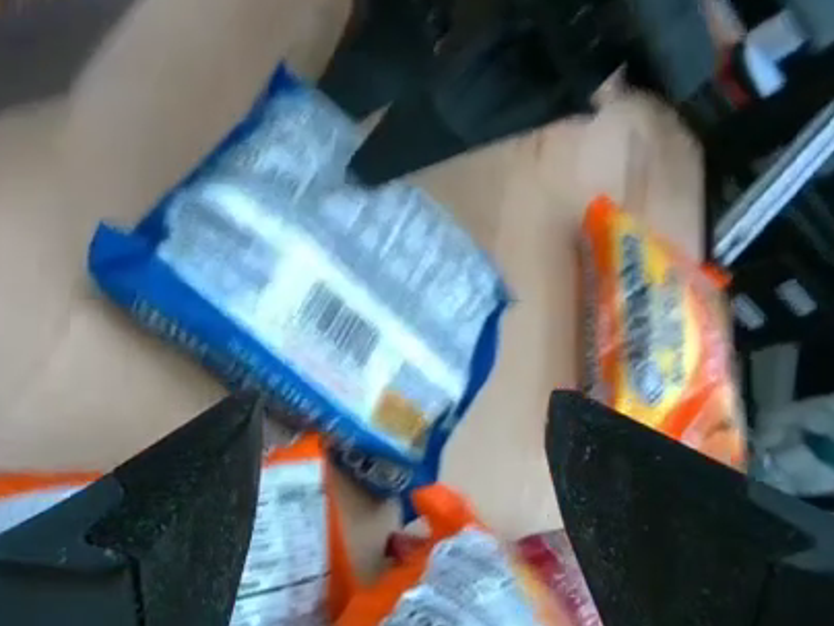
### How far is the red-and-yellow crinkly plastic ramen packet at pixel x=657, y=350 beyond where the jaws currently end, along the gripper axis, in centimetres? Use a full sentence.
The gripper's remaining advance to be level with the red-and-yellow crinkly plastic ramen packet at pixel x=657, y=350 is 20.3 cm.

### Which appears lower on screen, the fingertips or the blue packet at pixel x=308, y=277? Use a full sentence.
The fingertips are lower in the photo.

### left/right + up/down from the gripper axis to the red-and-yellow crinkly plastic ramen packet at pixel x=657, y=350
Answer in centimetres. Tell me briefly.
It's 14.5 cm to the right and 8.1 cm down.

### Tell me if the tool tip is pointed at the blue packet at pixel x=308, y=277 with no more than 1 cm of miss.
no

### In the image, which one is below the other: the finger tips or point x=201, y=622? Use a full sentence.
In the image, point x=201, y=622 is below the finger tips.

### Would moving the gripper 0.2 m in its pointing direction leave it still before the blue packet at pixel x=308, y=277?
no

